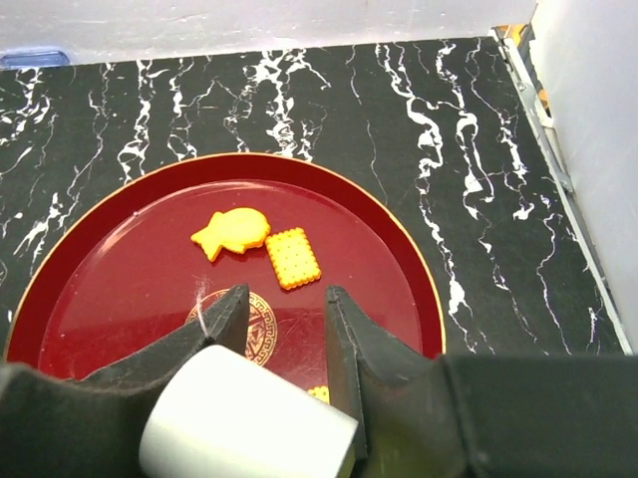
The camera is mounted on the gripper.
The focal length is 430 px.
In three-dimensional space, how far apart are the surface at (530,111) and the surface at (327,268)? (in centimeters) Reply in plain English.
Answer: The distance of the surface at (530,111) from the surface at (327,268) is about 26.4 centimeters.
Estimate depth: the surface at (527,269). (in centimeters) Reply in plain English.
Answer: From where the picture was taken, the surface at (527,269) is about 34.6 centimeters away.
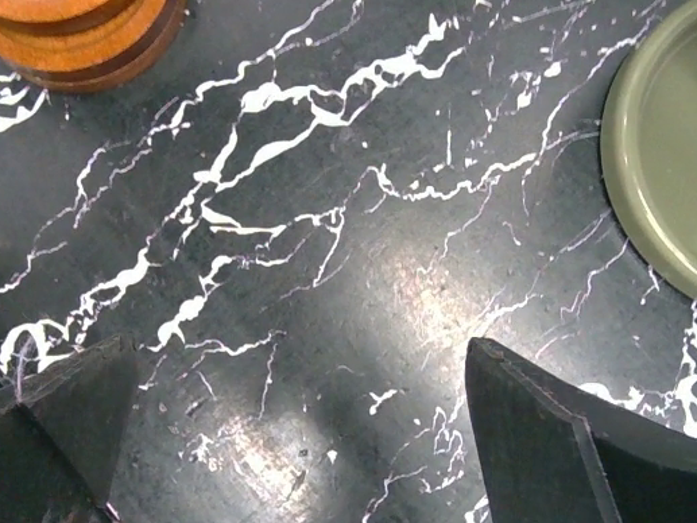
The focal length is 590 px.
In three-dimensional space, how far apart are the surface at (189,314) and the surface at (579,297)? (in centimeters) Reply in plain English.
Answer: The distance of the surface at (189,314) from the surface at (579,297) is about 18.8 centimeters.
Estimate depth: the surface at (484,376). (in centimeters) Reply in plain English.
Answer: From where the picture was taken, the surface at (484,376) is about 13.1 centimeters away.
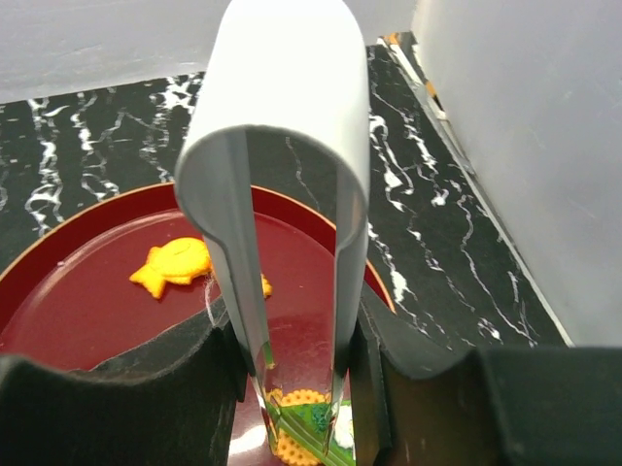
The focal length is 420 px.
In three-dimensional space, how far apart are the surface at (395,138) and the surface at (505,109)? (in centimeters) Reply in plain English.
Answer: The distance of the surface at (395,138) from the surface at (505,109) is about 10.7 centimeters.
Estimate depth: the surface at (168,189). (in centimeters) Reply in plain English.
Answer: From where the picture was taken, the surface at (168,189) is about 35.9 centimeters away.
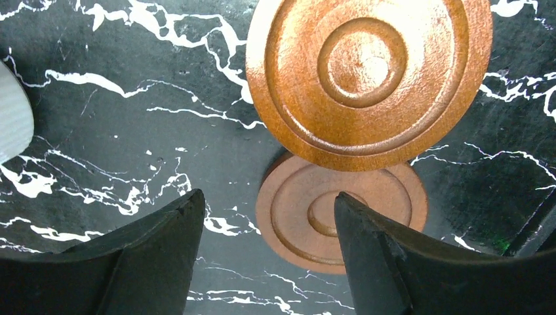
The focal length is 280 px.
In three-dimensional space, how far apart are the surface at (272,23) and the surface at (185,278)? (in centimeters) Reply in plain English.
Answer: The distance of the surface at (272,23) from the surface at (185,278) is about 11.8 centimeters.
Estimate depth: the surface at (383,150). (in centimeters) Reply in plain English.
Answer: From where the picture was taken, the surface at (383,150) is about 15.3 centimeters away.
